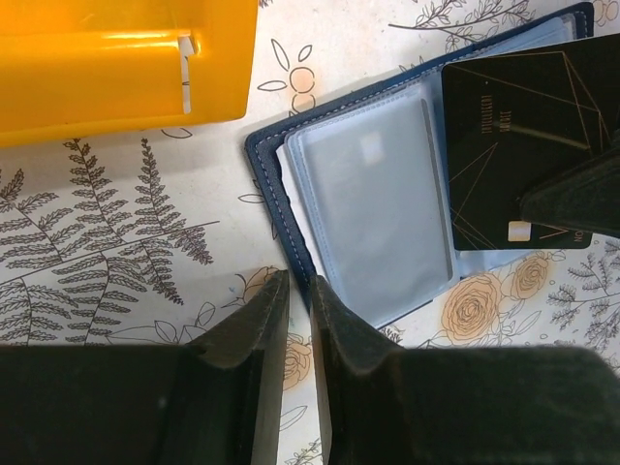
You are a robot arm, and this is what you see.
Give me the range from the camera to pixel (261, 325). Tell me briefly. Close to 3.5 in.
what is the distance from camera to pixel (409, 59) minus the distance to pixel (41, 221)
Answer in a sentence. Pixel (409, 59) is farther by 1.1 in.
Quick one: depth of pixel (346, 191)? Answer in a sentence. It's 5.9 in away.
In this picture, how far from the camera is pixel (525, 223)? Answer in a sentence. It's about 6.2 in away.
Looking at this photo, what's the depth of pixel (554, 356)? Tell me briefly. Close to 1.3 in.
